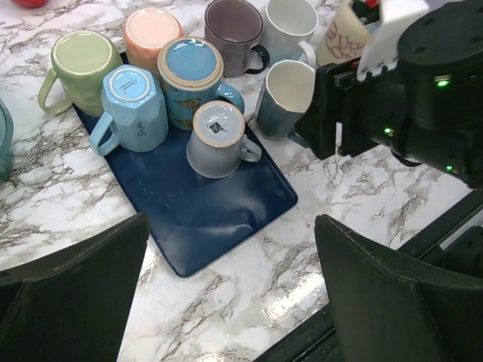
Give the vector from the gripper fingertips to the butterfly-printed blue mug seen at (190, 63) in mm, in the camera frame with x right, y down, z forward.
Answer:
(-61, -172, 224)
Suppose the fingertips of the gripper sit at the origin. Along the camera axes, x right, y down, z forward, where is the small handle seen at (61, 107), in mm?
Answer:
(-261, -132, 281)
